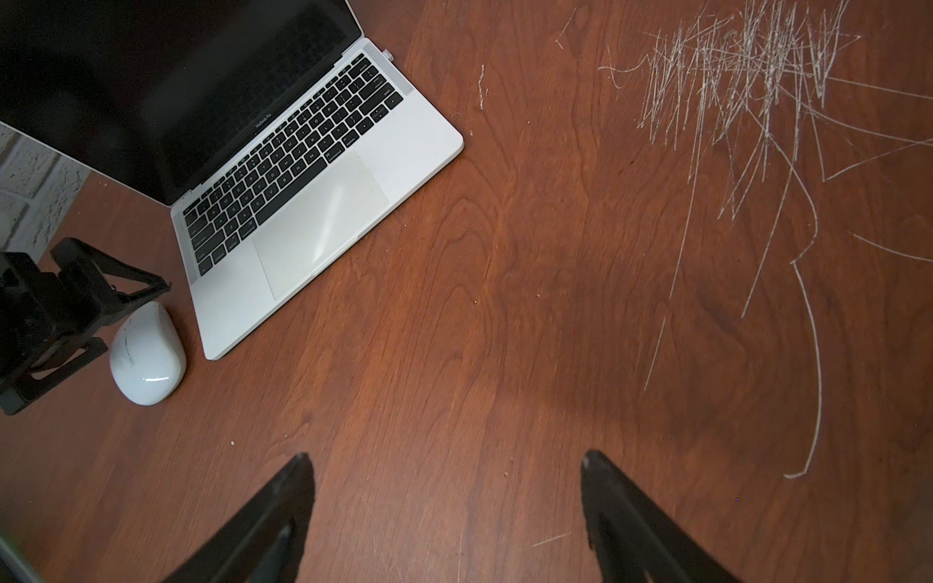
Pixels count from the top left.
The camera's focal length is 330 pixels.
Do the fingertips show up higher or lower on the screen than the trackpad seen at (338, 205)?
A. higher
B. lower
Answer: B
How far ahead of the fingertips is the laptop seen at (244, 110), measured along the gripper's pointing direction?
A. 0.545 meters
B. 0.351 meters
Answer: B
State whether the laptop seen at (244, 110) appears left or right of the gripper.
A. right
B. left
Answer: B
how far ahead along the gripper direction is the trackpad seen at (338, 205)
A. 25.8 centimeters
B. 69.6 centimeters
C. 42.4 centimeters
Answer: A
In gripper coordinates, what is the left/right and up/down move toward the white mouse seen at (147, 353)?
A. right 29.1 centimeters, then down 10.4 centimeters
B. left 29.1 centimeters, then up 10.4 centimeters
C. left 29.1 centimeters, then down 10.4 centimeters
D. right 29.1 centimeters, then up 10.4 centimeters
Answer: C
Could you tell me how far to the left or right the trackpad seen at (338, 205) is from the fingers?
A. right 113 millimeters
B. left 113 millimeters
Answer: B
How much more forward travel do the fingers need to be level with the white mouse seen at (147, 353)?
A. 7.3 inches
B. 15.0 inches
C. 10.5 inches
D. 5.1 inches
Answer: A
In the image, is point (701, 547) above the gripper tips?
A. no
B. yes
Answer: A
